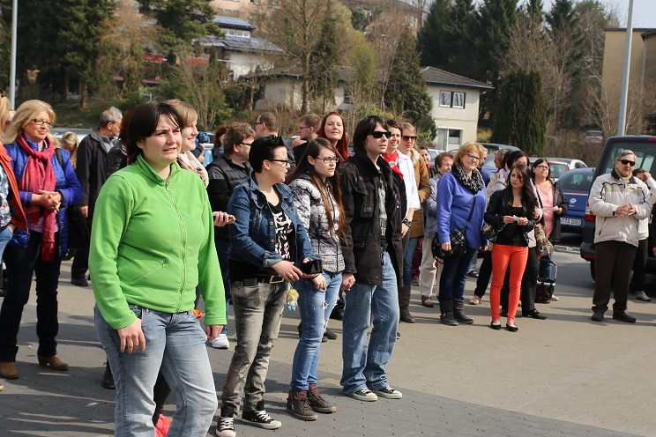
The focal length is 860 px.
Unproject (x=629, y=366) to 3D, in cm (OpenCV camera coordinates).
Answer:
(291, 143, 818)

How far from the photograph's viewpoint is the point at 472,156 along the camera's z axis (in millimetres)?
9958

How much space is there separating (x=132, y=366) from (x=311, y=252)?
2.07 meters

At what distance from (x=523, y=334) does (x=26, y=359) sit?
17.1 ft

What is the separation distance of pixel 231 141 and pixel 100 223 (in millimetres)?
3581

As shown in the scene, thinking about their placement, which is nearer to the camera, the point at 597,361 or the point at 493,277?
the point at 597,361

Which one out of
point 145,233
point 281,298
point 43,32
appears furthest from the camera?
point 43,32

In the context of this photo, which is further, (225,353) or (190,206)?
(225,353)

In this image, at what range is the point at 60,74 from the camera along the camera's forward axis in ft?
186

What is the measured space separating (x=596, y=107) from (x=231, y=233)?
2152 inches

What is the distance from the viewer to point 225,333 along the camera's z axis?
27.5 feet

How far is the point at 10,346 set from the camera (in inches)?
261

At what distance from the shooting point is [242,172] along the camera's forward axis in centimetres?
749

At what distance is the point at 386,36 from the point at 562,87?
1502cm

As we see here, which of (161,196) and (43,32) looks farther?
(43,32)

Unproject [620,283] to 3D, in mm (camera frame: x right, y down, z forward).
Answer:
(3673, 814, 10681)

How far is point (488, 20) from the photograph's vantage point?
7231 cm

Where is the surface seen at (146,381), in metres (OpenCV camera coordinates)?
(-0.84, 0.76, 4.06)

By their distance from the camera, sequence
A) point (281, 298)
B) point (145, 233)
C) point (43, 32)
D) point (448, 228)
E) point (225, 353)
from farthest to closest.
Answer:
point (43, 32) > point (448, 228) > point (225, 353) > point (281, 298) > point (145, 233)

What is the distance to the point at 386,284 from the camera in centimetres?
665

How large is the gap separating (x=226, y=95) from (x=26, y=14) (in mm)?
16567

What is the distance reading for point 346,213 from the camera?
639 cm

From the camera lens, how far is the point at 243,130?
24.6 feet
